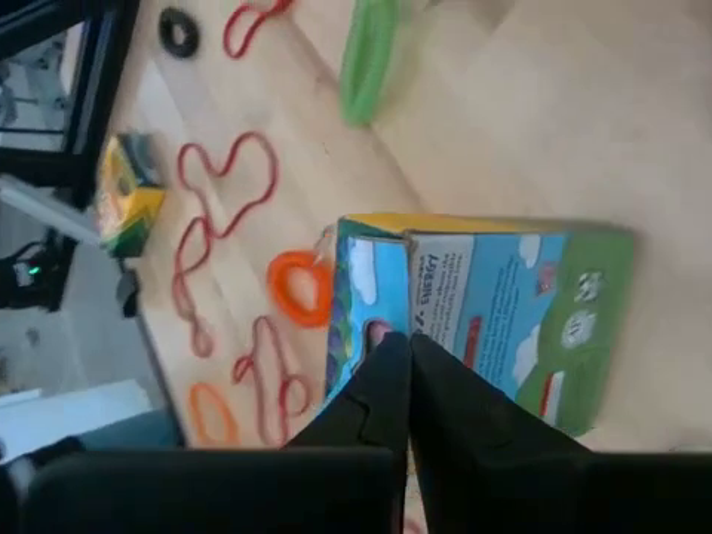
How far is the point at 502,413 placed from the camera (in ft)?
0.223

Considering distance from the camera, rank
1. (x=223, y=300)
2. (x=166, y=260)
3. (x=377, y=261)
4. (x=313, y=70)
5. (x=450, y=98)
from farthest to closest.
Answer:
(x=166, y=260)
(x=223, y=300)
(x=313, y=70)
(x=450, y=98)
(x=377, y=261)

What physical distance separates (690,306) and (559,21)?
10.9 centimetres

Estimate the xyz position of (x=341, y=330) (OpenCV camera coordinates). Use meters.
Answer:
(-0.004, 0.017, 0.129)

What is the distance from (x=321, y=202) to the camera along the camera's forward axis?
274mm

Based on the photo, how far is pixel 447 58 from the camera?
0.677 ft

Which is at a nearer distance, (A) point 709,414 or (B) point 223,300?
(A) point 709,414

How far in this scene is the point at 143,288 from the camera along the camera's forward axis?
478 mm

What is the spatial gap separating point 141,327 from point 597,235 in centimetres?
45.4

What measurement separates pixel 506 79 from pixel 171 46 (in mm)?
300

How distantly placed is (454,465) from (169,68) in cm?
42.3

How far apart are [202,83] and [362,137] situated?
0.593ft

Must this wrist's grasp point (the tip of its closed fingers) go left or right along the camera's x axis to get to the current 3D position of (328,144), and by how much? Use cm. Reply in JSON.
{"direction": "left", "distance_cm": 2.9}

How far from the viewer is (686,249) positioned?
14.7cm

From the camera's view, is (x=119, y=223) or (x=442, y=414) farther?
(x=119, y=223)

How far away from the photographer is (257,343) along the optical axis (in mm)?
334

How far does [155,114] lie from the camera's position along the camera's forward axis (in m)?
0.429

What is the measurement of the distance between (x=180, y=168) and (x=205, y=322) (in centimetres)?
12.9

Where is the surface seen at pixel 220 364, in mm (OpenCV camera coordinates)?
(-105, 75, 373)

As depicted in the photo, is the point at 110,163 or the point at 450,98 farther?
the point at 110,163

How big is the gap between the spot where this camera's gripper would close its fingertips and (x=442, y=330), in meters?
0.015

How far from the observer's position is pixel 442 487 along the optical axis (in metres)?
0.073

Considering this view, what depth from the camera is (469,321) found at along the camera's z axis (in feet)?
0.412

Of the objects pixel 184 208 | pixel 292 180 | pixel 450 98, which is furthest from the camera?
pixel 184 208

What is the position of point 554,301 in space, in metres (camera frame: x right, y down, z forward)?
(0.059, 0.010, 0.142)

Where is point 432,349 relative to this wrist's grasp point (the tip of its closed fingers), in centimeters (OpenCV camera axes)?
(0.2, -0.3, -1.4)

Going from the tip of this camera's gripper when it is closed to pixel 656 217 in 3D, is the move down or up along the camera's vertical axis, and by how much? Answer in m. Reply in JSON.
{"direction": "up", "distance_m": 0.036}
